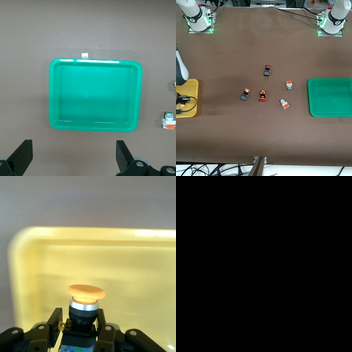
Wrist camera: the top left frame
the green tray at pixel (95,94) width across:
0.33 m
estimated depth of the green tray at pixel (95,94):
0.54 m
